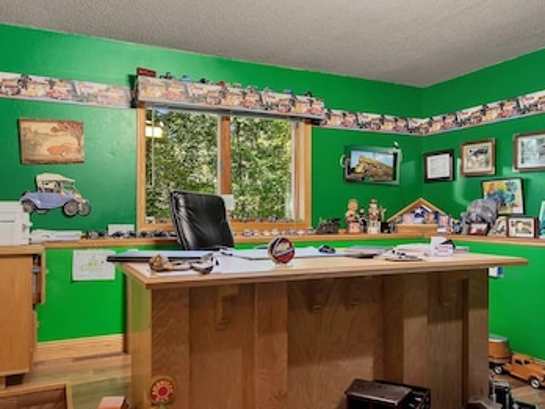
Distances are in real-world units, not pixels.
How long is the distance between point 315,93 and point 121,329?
2.89 m

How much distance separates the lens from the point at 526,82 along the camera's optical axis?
3.81 meters

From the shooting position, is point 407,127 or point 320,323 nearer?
point 320,323

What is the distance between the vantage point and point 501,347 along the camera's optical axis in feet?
11.7

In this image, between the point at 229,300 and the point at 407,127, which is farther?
the point at 407,127

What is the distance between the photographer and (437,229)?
433 centimetres

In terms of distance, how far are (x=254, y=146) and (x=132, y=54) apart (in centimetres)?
136

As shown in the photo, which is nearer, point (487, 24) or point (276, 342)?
point (276, 342)

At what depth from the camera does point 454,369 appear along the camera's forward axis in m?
2.17

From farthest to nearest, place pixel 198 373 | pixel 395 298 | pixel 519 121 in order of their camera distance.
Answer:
pixel 519 121
pixel 395 298
pixel 198 373

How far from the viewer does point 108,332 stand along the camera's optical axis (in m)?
3.29

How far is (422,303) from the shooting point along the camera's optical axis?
6.72 ft

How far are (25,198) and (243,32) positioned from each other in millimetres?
2102

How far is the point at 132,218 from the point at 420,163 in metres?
3.21

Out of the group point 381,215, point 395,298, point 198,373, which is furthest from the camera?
point 381,215

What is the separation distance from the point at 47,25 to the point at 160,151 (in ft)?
4.12

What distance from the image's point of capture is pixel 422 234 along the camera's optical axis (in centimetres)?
439

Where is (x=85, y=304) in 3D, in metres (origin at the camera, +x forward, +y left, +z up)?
(3.22, 1.47, -0.79)

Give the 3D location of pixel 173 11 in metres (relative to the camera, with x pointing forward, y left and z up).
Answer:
(2.98, 0.71, 1.35)

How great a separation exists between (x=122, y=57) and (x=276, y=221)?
2008mm

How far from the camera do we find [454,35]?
344cm

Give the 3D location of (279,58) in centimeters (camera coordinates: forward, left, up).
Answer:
(397, -5, 134)

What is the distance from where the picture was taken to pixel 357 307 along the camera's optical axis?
198 centimetres
